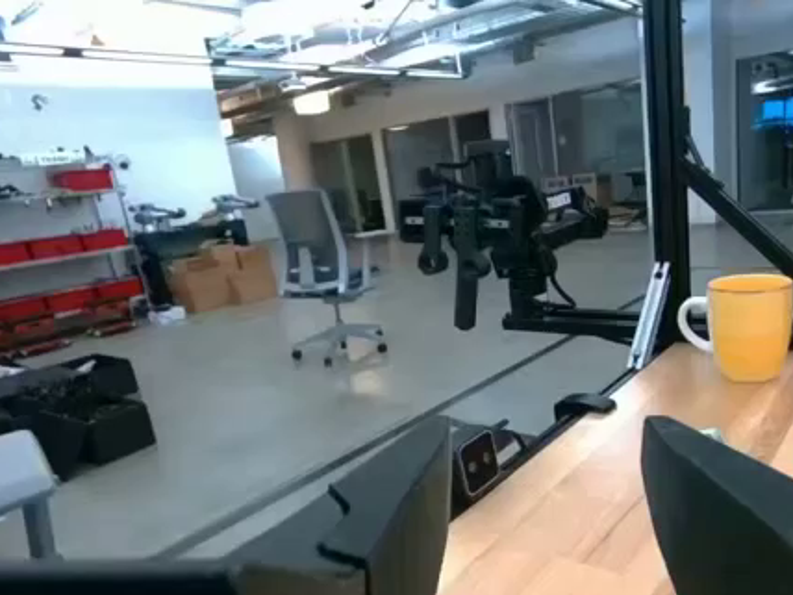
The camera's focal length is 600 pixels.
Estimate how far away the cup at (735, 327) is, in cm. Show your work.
Physical size ≈ 11.4 cm
Edge pixels: (735, 275), (735, 380)
Size in the image = 380 − 275 = 105 px
Distance = focal length × physical size ÷ size in the image = 600 × 11.4 ÷ 105 = 65.1 cm
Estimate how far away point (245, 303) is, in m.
5.468
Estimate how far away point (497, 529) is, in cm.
43.1
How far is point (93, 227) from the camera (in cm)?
471.8
